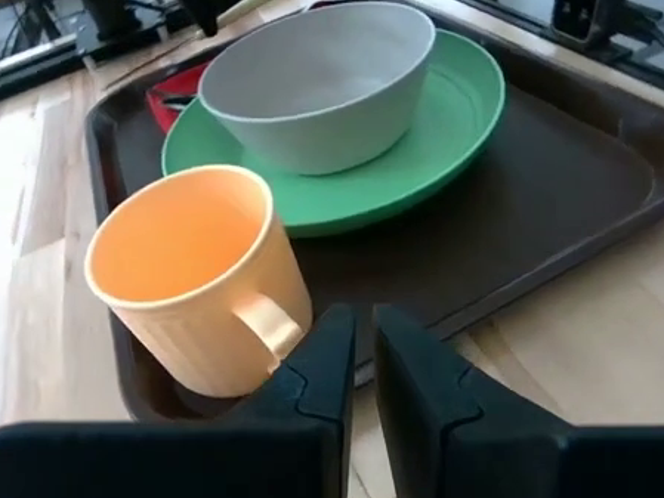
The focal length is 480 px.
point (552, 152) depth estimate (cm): 32.2
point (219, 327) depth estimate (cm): 19.4
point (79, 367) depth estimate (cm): 29.2
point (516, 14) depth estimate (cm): 47.5
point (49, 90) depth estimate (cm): 63.1
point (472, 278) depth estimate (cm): 26.9
